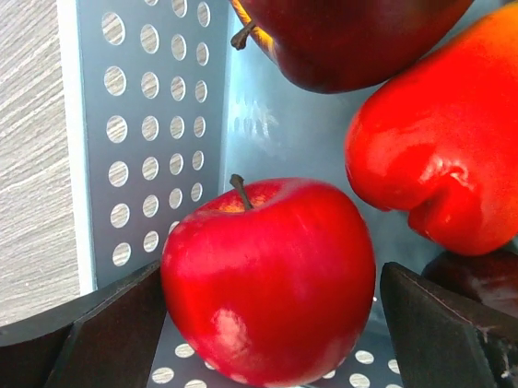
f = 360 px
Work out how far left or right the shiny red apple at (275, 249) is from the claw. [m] Right 0.001 m.
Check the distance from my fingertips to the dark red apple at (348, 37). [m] 0.089 m.
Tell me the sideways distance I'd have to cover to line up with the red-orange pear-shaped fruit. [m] Right 0.052 m.
